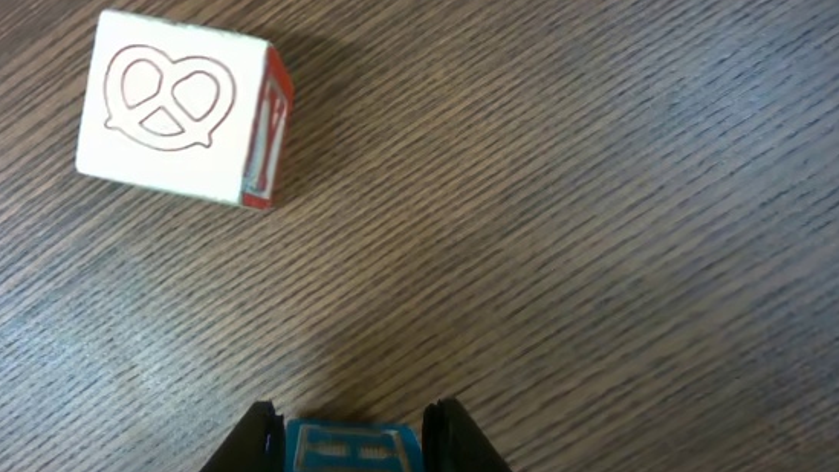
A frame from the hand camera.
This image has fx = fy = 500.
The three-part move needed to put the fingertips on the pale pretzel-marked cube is 1in left, 2in up and 1in forward.
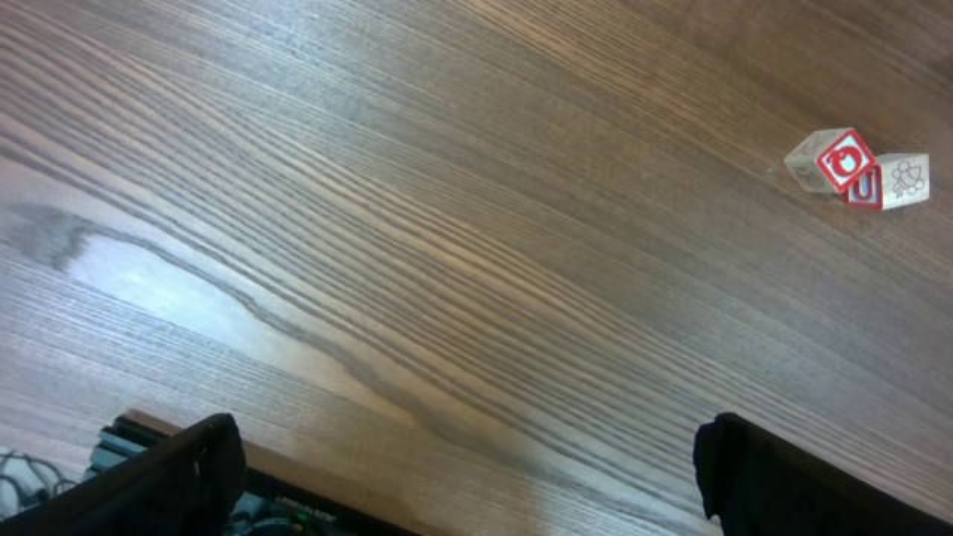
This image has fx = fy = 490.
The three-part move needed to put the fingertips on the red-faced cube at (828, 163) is 9in right, 0in up and 9in forward.
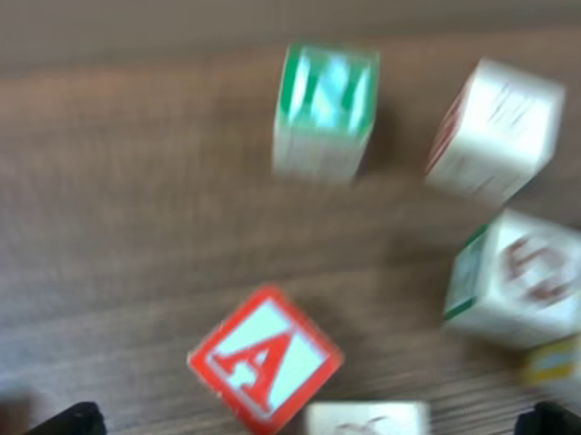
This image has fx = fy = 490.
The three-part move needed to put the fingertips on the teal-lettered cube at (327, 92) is 0in right, 2in up and 4in forward.
